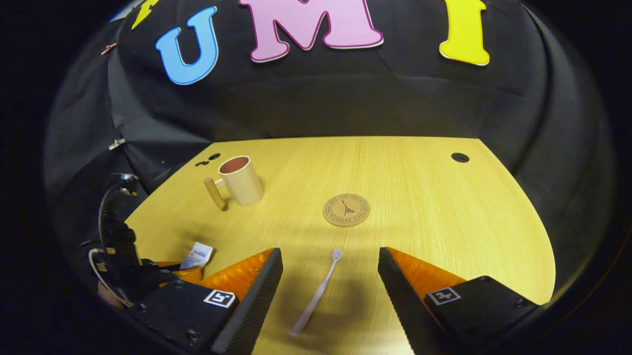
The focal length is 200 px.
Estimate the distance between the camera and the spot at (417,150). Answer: 50.9 cm.
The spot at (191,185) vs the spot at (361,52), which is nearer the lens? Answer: The spot at (361,52).
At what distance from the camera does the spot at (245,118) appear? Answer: 63.2 cm.
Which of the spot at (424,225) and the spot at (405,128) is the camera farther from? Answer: The spot at (405,128).
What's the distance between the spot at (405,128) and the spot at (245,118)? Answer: 54.5 cm.
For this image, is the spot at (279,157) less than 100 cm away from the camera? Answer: Yes.
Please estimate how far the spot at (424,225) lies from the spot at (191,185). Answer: 64.3 cm.
